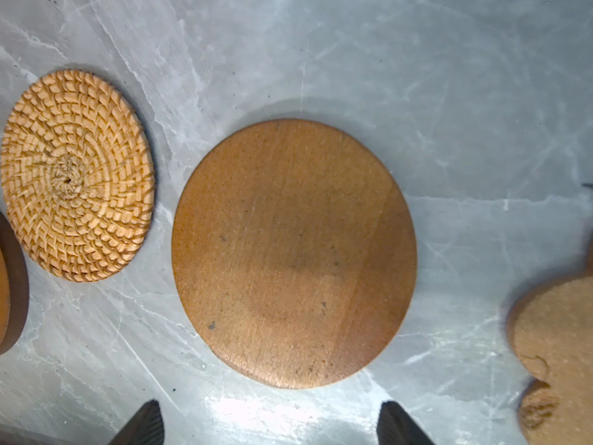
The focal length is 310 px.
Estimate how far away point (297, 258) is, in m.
0.133
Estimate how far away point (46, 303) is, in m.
0.194
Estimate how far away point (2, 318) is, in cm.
19.1
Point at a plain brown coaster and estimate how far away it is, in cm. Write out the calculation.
Location: (293, 251)
Edges: (294, 119), (294, 388)
Size in pixels = 388 - 119 = 269 px
Actual size ~ 10.9 cm
Distance = focal length * actual size / size in pixels = 310 * 10.9 / 269 = 12.6 cm
